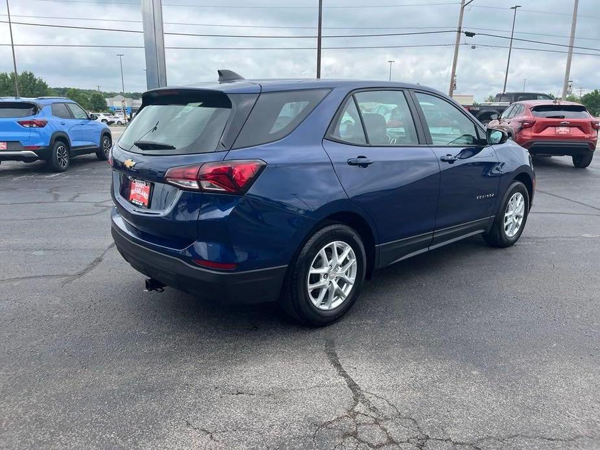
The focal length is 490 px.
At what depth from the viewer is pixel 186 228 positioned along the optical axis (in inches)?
115

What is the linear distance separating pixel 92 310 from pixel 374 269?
2197 mm

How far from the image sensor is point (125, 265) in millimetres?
4750

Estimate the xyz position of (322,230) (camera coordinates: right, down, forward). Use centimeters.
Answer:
(15, 4, 328)

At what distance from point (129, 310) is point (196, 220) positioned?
1.31m

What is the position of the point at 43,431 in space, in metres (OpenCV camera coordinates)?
(-1.25, 1.00, 2.37)

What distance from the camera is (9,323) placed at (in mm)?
3529

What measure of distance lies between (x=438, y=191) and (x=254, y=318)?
1878 millimetres

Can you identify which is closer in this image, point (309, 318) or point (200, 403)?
point (200, 403)

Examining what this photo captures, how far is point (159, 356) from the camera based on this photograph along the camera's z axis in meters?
3.07

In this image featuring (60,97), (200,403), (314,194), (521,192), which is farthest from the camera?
(60,97)

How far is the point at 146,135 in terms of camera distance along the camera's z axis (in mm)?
3469

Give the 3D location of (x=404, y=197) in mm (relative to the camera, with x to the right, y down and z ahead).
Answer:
(820, -216, 3832)

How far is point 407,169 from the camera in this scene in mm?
3842

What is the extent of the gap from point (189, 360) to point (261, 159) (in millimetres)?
1320

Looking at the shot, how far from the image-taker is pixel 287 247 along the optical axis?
3.09 m

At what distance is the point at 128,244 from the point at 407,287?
92.2 inches

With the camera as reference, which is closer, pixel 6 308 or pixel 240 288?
pixel 240 288

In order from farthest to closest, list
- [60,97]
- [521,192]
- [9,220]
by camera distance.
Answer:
[60,97]
[9,220]
[521,192]

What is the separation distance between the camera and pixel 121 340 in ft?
10.8

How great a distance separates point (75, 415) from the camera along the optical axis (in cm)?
249

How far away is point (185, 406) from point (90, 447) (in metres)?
0.48

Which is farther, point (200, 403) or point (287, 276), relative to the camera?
point (287, 276)
